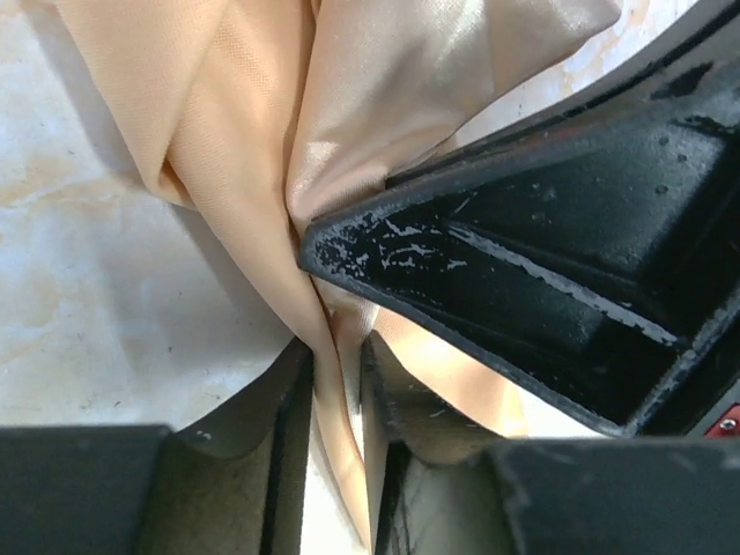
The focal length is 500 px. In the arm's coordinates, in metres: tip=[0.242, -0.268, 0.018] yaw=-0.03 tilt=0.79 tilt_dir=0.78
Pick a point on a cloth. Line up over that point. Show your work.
Cloth: pixel (281, 98)
Where the gripper would land: (335, 342)
Gap right in the image ≈ -0.015 m
Gap up in the image ≈ 0.069 m
Image right, in the arm's axes = (cos(yaw), sin(yaw)) = (cos(-0.03), sin(-0.03)) = (1.000, -0.030)
Image up, in the arm's axes = (-sin(yaw), cos(yaw)) = (0.030, 1.000)
Move = gap right * image right + gap up * image up = -0.015 * (1.000, -0.030) + 0.069 * (0.030, 1.000) = (-0.013, 0.069) m
New position = tip + move = (0.242, -0.268) + (-0.013, 0.069) = (0.229, -0.199) m
Length of the move = sqrt((-0.013)^2 + 0.069^2) = 0.070 m
Lined up before moving (within 0.02 m)? 0.070 >= 0.02, so no
